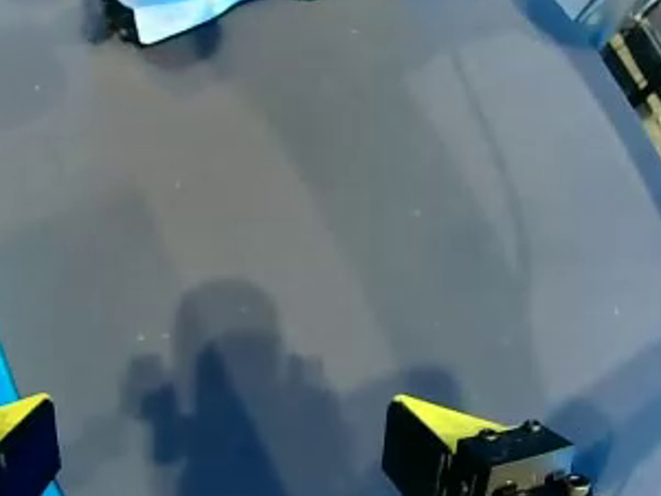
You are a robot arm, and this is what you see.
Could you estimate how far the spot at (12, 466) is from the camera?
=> 7cm
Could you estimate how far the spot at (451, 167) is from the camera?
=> 36cm
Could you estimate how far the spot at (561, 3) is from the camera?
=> 73cm
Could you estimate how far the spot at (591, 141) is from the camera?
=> 40cm
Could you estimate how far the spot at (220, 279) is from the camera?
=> 30cm
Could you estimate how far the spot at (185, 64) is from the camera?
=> 34cm
